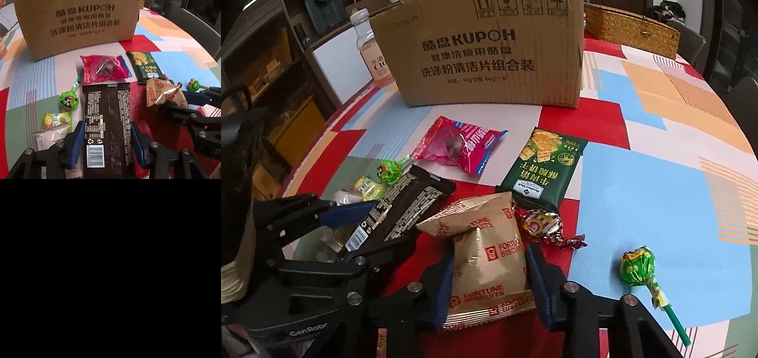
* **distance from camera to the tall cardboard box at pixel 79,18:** 158 mm.
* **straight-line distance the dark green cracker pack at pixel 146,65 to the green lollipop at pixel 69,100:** 140 mm.
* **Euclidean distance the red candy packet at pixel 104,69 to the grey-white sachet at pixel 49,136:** 115 mm.
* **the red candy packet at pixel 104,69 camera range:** 160 mm.
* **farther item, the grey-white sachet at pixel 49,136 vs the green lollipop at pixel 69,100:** The green lollipop.
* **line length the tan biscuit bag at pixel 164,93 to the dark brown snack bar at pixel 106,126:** 71 mm.
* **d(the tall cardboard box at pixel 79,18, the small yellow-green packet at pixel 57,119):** 165 mm.
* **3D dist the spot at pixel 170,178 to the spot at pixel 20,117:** 228 mm.
